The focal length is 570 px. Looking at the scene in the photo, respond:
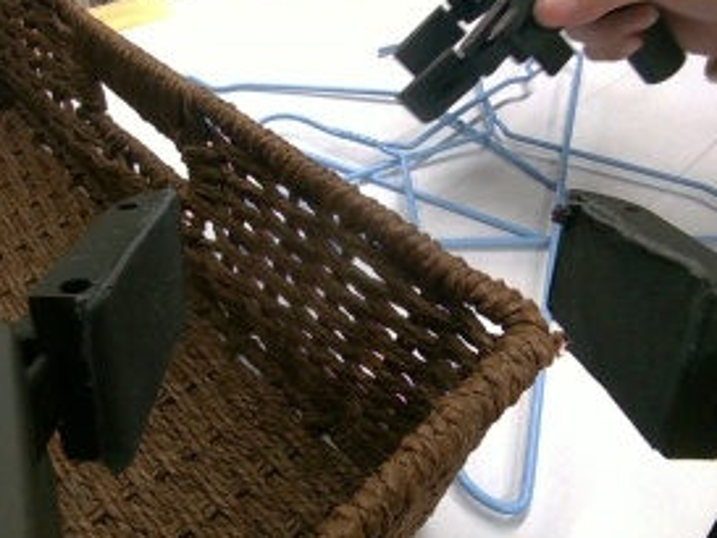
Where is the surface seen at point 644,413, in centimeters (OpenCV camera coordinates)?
(4.4, 2.2, 8.9)

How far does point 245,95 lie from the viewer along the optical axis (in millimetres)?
406

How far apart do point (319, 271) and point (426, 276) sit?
0.155 ft

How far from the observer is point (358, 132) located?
39.1cm

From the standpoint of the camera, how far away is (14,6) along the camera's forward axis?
0.932ft

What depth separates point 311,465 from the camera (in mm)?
223

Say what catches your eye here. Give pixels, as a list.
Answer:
- hangers [492, 135]

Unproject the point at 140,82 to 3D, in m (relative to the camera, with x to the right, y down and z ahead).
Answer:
(-0.086, -0.073, 0.221)

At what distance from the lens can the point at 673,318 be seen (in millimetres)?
83

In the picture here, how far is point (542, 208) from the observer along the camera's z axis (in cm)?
35.5

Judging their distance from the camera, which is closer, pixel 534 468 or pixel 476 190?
pixel 534 468

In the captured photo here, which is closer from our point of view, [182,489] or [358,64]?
[182,489]

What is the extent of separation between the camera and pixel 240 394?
24.0 cm

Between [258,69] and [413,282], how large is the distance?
0.329 meters

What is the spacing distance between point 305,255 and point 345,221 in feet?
0.091

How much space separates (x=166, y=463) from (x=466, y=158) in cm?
26.6

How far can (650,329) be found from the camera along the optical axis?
0.088m

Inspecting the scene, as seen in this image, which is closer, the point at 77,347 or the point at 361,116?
the point at 77,347
